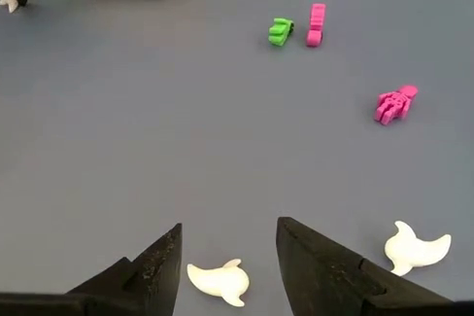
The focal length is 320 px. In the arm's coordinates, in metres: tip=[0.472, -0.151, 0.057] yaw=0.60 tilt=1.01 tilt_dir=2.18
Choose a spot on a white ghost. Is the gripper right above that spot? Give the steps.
White ghost: at (219, 282)
Spot straight below the gripper: (217, 282)
Offset right in the image ≈ 0.001 m
Offset up in the image ≈ 0.001 m
Image right, in the arm's axes = (cos(yaw), sin(yaw)) = (cos(0.60), sin(0.60)) = (0.825, 0.565)
Image up, in the arm's axes = (-sin(yaw), cos(yaw)) = (-0.565, 0.825)
Move = offset right × image right + offset up × image up = 0.001 × (0.825, 0.565) + 0.001 × (-0.565, 0.825) = (0.000, 0.001) m
New position = tip + move = (0.472, -0.151) + (0.000, 0.001) = (0.472, -0.150) m
Length of the move = √(0.000² + 0.001²) = 0.001 m
Lined up (within 0.02 m)? 0.001 < 0.02, so yes
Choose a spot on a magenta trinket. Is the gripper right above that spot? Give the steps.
Magenta trinket: at (393, 103)
Spot straight below the gripper: (217, 282)
Offset right in the image ≈ 0.120 m
Offset up in the image ≈ 0.112 m
Image right, in the arm's axes = (cos(yaw), sin(yaw)) = (cos(0.60), sin(0.60)) = (0.825, 0.565)
Image up, in the arm's axes = (-sin(yaw), cos(yaw)) = (-0.565, 0.825)
Move = offset right × image right + offset up × image up = 0.120 × (0.825, 0.565) + 0.112 × (-0.565, 0.825) = (0.036, 0.160) m
New position = tip + move = (0.472, -0.151) + (0.036, 0.160) = (0.508, 0.009) m
Length of the move = √(0.036² + 0.160²) = 0.164 m
Lined up (within 0.02 m)? 0.164 ≥ 0.02, so no
